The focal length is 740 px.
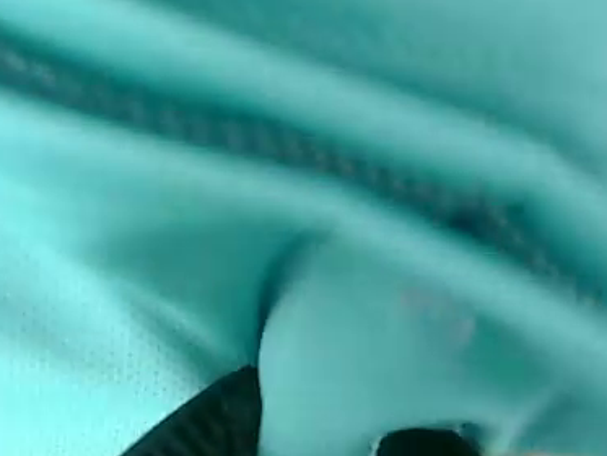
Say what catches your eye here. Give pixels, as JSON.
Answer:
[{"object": "teal shirt", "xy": [310, 134]}]

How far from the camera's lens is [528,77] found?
0.109m

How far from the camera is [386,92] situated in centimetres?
11.2

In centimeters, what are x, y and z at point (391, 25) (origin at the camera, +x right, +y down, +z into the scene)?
(1.3, -3.0, 11.0)

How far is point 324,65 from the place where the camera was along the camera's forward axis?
0.113 metres

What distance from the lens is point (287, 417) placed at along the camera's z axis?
0.125 metres

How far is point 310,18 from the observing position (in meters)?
0.111

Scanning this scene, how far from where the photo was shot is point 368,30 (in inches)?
4.37

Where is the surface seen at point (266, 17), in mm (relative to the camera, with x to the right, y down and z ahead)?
(-5, -31, 112)

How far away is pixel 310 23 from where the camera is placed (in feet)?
0.365

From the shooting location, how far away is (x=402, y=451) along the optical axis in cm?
10.9
